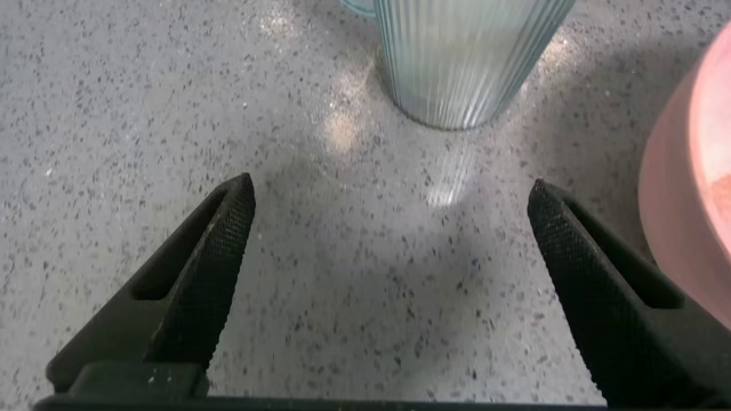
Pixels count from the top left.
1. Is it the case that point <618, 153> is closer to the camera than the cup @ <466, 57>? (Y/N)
N.
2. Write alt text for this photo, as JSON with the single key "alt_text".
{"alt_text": "Black gripper fingers above a speckled grey surface, near a ribbed translucent container and a pink container"}
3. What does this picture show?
Two black gripper fingers reach over a speckled grey surface, with a ribbed, pale bluish cup-like container at the top and part of a pink container at the right.
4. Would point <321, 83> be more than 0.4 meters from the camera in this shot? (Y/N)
N.
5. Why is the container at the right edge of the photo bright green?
It isn't green; the container at the right edge is pink.
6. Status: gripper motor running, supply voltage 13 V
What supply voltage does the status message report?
13 V
